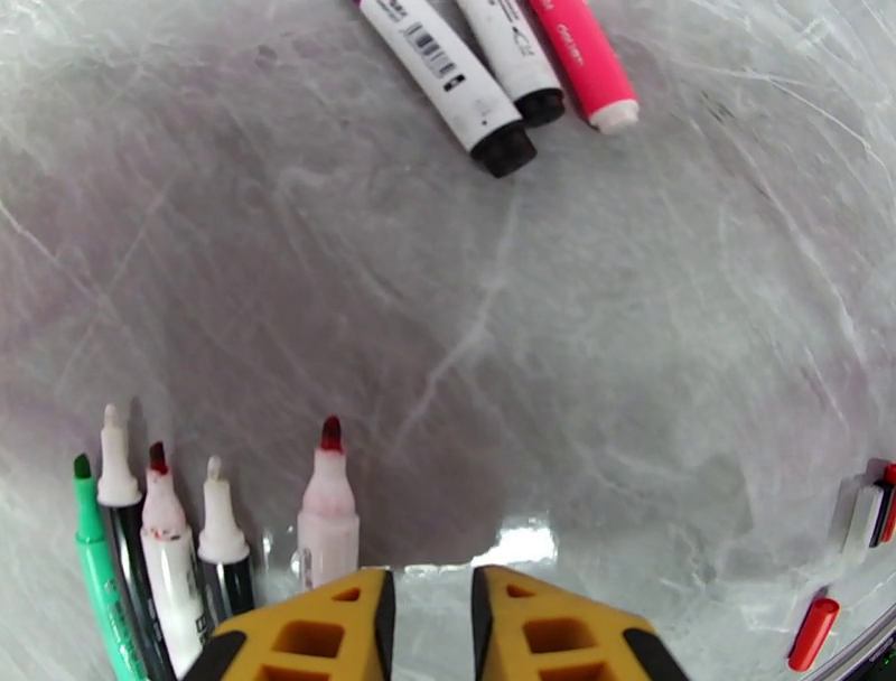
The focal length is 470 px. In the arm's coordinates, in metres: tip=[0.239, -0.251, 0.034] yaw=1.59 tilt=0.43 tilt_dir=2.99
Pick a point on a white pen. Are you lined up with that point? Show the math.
White pen: at (328, 519)
Going straight down, the gripper lands at: (437, 528)
Gap right in the image ≈ -0.028 m
Gap up in the image ≈ 0.007 m
Image right, in the arm's axes = (cos(yaw), sin(yaw)) = (cos(1.59), sin(1.59)) = (-0.019, 1.000)
Image up, in the arm's axes = (-sin(yaw), cos(yaw)) = (-1.000, -0.019)
Move = gap right * image right + gap up * image up = -0.028 * (-0.019, 1.000) + 0.007 * (-1.000, -0.019) = (-0.006, -0.028) m
New position = tip + move = (0.239, -0.251) + (-0.006, -0.028) = (0.233, -0.279) m
Distance to move = sqrt((-0.006)^2 + (-0.028)^2) = 0.029 m
Lined up (within 0.02 m)? 0.029 >= 0.02, so no
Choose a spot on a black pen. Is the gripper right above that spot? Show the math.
Black pen: at (225, 559)
Going straight down, the gripper lands at: (437, 528)
Gap right in the image ≈ -0.056 m
Gap up in the image ≈ -0.006 m
Image right, in the arm's axes = (cos(yaw), sin(yaw)) = (cos(1.59), sin(1.59)) = (-0.019, 1.000)
Image up, in the arm's axes = (-sin(yaw), cos(yaw)) = (-1.000, -0.019)
Move = gap right * image right + gap up * image up = -0.056 * (-0.019, 1.000) + (-0.006) * (-1.000, -0.019) = (0.007, -0.056) m
New position = tip + move = (0.239, -0.251) + (0.007, -0.056) = (0.246, -0.307) m
Distance to move = sqrt(0.007^2 + (-0.056)^2) = 0.056 m
Lined up (within 0.02 m)? 0.056 >= 0.02, so no
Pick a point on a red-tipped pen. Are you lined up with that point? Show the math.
Red-tipped pen: at (330, 436)
Going straight down, the gripper lands at: (437, 528)
Gap right in the image ≈ -0.026 m
Gap up in the image ≈ 0.027 m
Image right, in the arm's axes = (cos(yaw), sin(yaw)) = (cos(1.59), sin(1.59)) = (-0.019, 1.000)
Image up, in the arm's axes = (-sin(yaw), cos(yaw)) = (-1.000, -0.019)
Move = gap right * image right + gap up * image up = -0.026 * (-0.019, 1.000) + 0.027 * (-1.000, -0.019) = (-0.027, -0.027) m
New position = tip + move = (0.239, -0.251) + (-0.027, -0.027) = (0.212, -0.278) m
Distance to move = sqrt((-0.027)^2 + (-0.027)^2) = 0.038 m
Lined up (within 0.02 m)? 0.038 >= 0.02, so no
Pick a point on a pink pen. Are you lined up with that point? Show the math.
Pink pen: at (605, 91)
Going straight down, the gripper lands at: (437, 528)
Gap right in the image ≈ 0.042 m
Gap up in the image ≈ 0.116 m
Image right, in the arm's axes = (cos(yaw), sin(yaw)) = (cos(1.59), sin(1.59)) = (-0.019, 1.000)
Image up, in the arm's axes = (-sin(yaw), cos(yaw)) = (-1.000, -0.019)
Move = gap right * image right + gap up * image up = 0.042 * (-0.019, 1.000) + 0.116 * (-1.000, -0.019) = (-0.117, 0.040) m
New position = tip + move = (0.239, -0.251) + (-0.117, 0.040) = (0.122, -0.211) m
Distance to move = sqrt((-0.117)^2 + 0.040^2) = 0.124 m
Lined up (within 0.02 m)? 0.124 >= 0.02, so no
